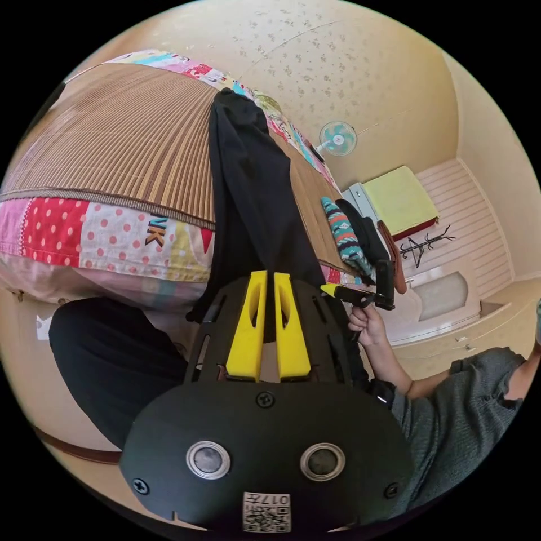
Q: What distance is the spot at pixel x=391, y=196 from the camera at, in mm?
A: 1938 mm.
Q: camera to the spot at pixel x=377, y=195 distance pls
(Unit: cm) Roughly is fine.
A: 208 cm.
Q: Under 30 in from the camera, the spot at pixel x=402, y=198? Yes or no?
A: No.
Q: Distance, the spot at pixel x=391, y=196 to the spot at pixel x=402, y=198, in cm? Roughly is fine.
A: 19 cm.
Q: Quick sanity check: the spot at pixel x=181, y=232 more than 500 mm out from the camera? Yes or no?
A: No.
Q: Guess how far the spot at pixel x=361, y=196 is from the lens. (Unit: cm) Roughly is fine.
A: 217 cm.
